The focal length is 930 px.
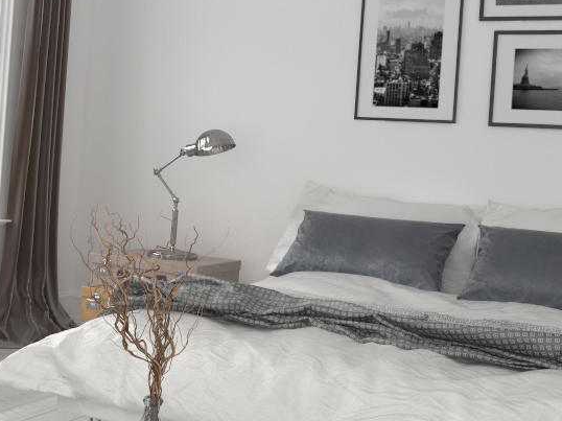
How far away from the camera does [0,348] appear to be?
4937 millimetres

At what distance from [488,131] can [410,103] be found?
1.41 feet

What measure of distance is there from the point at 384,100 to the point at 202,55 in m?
1.16

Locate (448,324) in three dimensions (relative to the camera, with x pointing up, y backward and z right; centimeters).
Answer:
(-36, -300, 53)

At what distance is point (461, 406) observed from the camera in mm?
2532

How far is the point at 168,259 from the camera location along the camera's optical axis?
484 centimetres

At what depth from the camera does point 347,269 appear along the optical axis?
436cm

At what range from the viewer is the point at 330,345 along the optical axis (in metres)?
2.94

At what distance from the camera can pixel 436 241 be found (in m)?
4.36

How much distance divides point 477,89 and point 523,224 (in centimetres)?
79

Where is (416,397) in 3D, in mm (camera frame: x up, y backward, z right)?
(-504, -2578, 363)

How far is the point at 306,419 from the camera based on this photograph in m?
2.65

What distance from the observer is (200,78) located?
17.8 feet

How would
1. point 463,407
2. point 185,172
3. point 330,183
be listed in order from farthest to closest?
point 185,172
point 330,183
point 463,407

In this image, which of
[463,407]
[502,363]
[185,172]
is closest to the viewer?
[463,407]

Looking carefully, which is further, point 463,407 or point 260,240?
point 260,240

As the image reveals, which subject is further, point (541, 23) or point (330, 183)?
point (330, 183)

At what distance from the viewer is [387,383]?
104 inches

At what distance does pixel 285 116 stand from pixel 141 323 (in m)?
2.37

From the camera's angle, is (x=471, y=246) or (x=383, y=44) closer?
(x=471, y=246)

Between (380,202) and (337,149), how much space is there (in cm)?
49

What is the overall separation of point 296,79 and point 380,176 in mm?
730

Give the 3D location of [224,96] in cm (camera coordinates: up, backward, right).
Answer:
(66, -537, -33)
